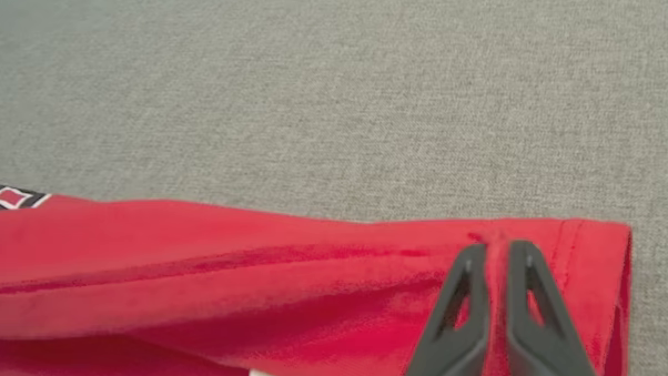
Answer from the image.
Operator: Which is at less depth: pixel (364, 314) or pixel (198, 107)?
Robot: Pixel (364, 314).
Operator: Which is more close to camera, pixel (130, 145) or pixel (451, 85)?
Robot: Pixel (451, 85).
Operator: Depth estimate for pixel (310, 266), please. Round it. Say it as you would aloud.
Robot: Fifteen centimetres.
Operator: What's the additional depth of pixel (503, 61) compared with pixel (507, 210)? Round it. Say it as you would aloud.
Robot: Five centimetres.
